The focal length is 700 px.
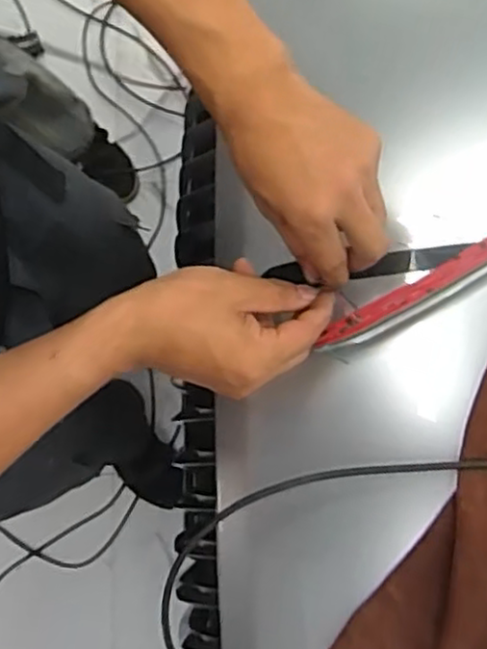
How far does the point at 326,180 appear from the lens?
15.89 inches

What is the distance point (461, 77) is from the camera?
179.5cm

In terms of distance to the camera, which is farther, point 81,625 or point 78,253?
point 81,625

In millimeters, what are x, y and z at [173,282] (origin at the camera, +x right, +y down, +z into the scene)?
(-44, -29, 450)

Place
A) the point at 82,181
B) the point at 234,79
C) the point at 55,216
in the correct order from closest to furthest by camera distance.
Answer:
the point at 234,79 → the point at 55,216 → the point at 82,181

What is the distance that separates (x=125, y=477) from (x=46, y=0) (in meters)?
1.117

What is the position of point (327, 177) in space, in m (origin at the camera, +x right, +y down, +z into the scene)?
(0.050, -0.088, 0.404)

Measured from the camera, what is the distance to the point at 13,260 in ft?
1.896

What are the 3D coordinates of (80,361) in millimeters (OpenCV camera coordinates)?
(-98, 20, 432)

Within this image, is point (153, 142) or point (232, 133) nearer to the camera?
point (232, 133)

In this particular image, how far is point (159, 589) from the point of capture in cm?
138.2

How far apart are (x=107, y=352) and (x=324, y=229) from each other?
0.153 m

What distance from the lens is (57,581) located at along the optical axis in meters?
1.407

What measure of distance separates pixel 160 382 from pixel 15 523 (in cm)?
39.0

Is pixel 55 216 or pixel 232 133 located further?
pixel 55 216

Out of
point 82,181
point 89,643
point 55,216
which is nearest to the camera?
point 55,216

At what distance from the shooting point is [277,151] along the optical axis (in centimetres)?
40.9

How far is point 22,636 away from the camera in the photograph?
4.577 feet

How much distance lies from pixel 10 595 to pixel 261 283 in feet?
3.819

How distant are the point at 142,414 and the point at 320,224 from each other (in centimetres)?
100.8

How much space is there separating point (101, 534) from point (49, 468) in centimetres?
69.3

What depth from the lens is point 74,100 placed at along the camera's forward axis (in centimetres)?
140.3

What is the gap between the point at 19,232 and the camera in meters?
0.590
